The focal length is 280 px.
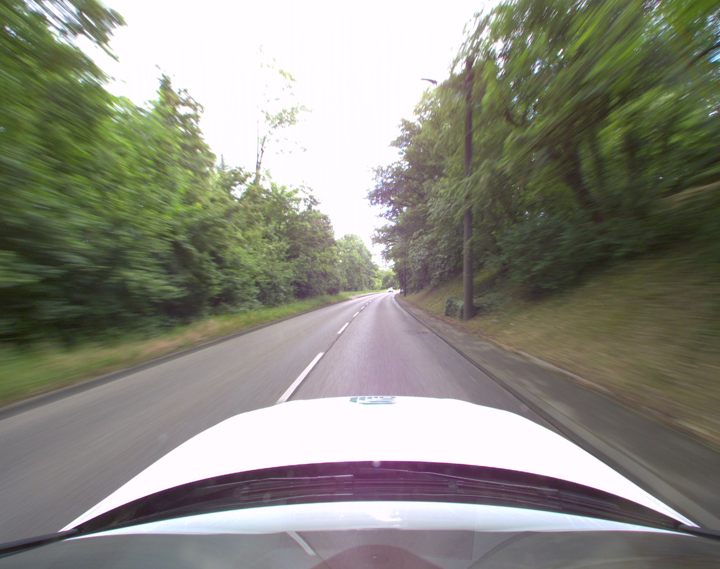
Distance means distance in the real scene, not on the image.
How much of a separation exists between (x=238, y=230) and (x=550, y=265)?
36.2ft

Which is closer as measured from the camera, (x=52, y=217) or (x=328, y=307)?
(x=52, y=217)

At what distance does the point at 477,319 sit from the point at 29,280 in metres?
11.0

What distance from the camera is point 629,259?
6.75 m

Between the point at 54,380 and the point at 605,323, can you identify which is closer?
the point at 54,380

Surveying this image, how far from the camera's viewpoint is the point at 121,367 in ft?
17.9

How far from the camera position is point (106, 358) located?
557cm

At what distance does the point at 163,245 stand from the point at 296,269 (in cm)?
1371

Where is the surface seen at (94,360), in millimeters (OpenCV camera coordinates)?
(-4953, 1416, 5460)

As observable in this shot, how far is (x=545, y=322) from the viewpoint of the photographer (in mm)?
6954

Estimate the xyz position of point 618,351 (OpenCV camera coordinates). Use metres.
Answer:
(4.32, 1.11, 4.59)

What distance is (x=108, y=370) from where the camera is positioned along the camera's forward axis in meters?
5.25

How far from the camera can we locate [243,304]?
13.4 m

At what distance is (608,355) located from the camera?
4614 mm

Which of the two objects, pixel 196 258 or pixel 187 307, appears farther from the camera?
pixel 187 307

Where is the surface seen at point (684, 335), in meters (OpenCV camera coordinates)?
(4.82, 0.75, 4.05)

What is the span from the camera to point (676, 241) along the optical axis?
6.41 meters

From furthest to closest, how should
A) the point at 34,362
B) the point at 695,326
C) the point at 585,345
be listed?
the point at 585,345 → the point at 34,362 → the point at 695,326

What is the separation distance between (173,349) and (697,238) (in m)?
11.0

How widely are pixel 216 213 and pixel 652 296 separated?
35.1ft

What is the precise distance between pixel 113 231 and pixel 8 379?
3.69 m

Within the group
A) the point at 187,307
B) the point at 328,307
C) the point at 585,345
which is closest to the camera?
the point at 585,345

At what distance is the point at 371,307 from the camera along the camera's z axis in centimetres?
2334
